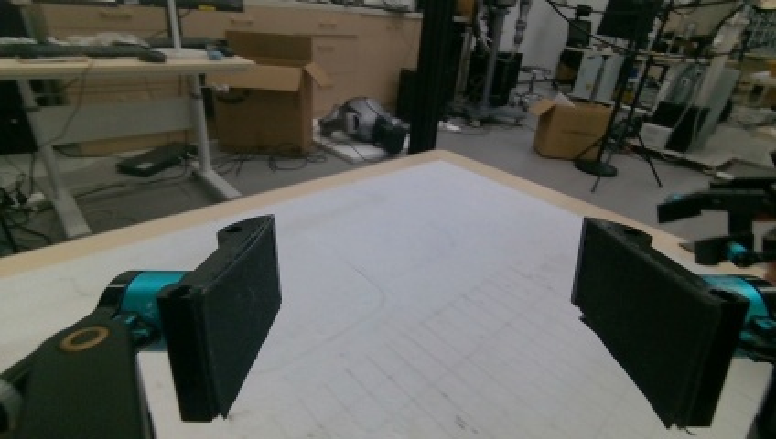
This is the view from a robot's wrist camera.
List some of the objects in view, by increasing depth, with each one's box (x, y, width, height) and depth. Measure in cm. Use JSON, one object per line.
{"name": "black and silver machine", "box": [571, 172, 205, 267], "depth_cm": 7.8}
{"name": "black and silver machine", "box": [0, 216, 282, 223], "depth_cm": 7.8}
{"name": "white desk", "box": [0, 152, 771, 287], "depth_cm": 36.9}
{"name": "black keyboard", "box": [0, 44, 146, 15], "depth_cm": 136.4}
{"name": "white desk", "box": [0, 57, 253, 181], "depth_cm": 156.4}
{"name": "black keyboard", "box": [146, 37, 77, 12], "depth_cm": 169.1}
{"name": "brown cardboard box", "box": [207, 31, 122, 124], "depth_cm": 230.0}
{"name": "black and silver machine", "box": [318, 97, 92, 58], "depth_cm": 263.3}
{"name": "brown cardboard box", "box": [529, 99, 82, 60], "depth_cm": 274.3}
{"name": "black tripod", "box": [575, 16, 91, 176], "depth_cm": 281.0}
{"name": "wooden drawer cabinet", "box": [313, 35, 46, 38], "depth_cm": 289.0}
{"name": "computer tower", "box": [467, 48, 55, 58], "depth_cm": 396.1}

